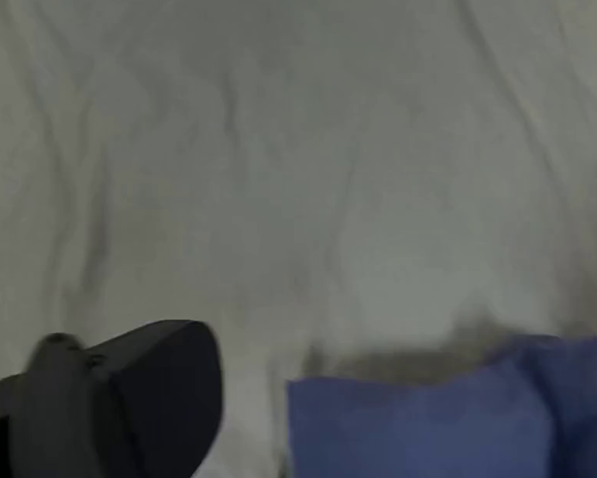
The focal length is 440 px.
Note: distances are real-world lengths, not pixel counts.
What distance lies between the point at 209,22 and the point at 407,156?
0.27m

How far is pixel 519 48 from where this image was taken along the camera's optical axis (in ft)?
1.39

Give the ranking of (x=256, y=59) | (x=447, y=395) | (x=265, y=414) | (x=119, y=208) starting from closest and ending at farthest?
(x=447, y=395)
(x=265, y=414)
(x=119, y=208)
(x=256, y=59)

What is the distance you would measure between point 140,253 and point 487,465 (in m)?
0.25

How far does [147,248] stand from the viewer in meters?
0.31

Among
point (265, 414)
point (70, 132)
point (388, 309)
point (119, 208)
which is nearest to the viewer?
point (265, 414)

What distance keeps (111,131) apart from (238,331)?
0.676ft

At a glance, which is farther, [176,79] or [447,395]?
[176,79]

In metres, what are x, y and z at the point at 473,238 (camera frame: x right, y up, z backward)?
(0.127, -0.002, -0.307)

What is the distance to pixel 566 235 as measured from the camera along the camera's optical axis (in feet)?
1.00

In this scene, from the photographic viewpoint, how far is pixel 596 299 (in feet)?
0.90

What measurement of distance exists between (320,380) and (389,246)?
110 mm

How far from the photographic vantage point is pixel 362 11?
0.45 metres

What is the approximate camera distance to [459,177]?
0.34 m

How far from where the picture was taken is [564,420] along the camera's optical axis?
0.676 feet

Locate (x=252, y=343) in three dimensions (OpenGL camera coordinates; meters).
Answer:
(-0.031, -0.065, -0.279)

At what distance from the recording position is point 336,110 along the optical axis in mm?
372

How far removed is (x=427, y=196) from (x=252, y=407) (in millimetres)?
198

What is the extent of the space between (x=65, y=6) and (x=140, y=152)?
0.930 feet

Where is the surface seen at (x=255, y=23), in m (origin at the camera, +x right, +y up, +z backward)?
(-0.057, 0.223, -0.437)

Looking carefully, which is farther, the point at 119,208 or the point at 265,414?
the point at 119,208

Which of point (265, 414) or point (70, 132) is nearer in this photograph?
point (265, 414)

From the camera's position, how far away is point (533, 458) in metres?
0.21
